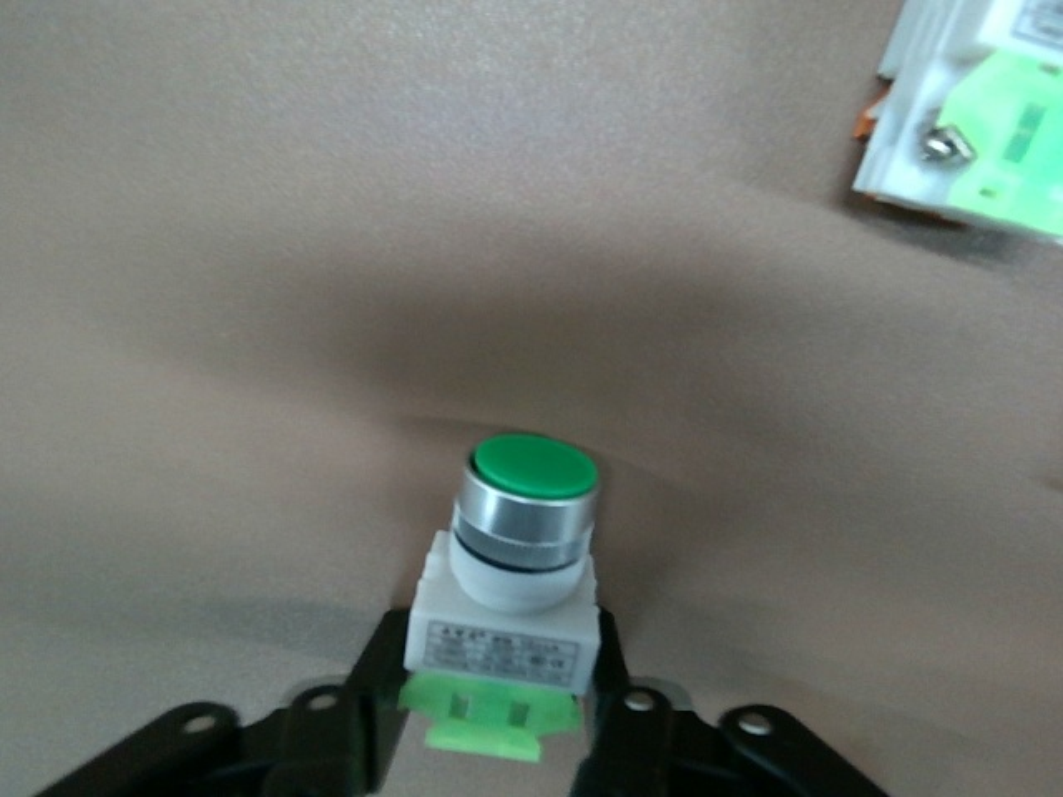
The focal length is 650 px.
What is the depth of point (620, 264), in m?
0.125
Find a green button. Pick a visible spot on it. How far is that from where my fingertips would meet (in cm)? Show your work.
Where the fingertips would meet: at (496, 649), depth ≈ 16.4 cm
Green button: at (529, 465), depth ≈ 13.0 cm
Ahead = object depth - fingertip depth = 13.0 - 16.4 = -3.4 cm
Right of the fingertips ≈ 0.9 cm
Down from the fingertips ≈ -5.0 cm
Straight-line distance = sqrt(ahead^2 + right^2 + down^2) = sqrt((-3.4)^2 + 0.9^2 + (-5.0)^2) = 6.1 cm
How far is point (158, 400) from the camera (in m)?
0.137
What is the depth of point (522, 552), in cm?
12.5
